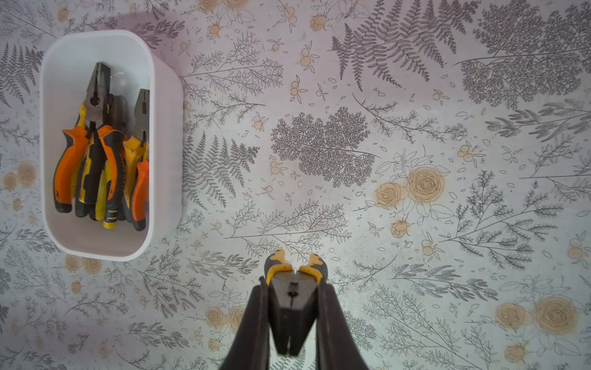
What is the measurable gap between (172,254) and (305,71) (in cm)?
29.9

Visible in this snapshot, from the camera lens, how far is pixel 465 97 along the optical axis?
0.23 meters

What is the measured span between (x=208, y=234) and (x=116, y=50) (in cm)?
25.0

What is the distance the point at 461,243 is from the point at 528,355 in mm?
130

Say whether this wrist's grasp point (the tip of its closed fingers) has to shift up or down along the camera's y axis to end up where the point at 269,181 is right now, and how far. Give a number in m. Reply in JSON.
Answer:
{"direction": "up", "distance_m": 0.051}

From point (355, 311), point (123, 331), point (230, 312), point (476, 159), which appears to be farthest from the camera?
point (123, 331)

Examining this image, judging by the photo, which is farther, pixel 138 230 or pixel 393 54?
pixel 138 230

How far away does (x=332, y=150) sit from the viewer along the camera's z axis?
256 mm

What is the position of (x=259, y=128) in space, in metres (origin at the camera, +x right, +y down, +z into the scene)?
(-0.041, -0.064, 0.271)

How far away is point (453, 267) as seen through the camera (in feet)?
0.77

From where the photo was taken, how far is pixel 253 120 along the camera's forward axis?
272mm

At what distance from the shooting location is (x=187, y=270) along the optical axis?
30.0cm

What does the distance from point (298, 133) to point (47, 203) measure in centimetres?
32.2

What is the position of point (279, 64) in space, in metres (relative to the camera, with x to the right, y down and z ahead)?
(-0.015, -0.137, 0.263)

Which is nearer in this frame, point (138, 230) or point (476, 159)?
point (476, 159)

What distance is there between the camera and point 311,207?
26.3 centimetres

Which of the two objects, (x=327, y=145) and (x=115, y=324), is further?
(x=115, y=324)

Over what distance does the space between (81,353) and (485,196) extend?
0.62 metres

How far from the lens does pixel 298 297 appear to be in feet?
0.27

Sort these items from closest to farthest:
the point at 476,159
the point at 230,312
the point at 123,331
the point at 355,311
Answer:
the point at 476,159 → the point at 355,311 → the point at 230,312 → the point at 123,331

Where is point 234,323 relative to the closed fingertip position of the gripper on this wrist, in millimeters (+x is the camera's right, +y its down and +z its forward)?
(-79, 134, 195)

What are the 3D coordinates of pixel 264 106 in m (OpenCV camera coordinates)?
(-0.033, -0.090, 0.269)

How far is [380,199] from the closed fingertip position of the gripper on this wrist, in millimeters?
188

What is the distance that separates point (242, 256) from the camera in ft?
0.93

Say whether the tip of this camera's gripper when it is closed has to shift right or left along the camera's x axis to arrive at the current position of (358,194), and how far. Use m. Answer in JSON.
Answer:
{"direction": "right", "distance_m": 0.082}

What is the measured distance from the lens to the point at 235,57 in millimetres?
273

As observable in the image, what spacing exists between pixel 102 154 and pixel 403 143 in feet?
1.22
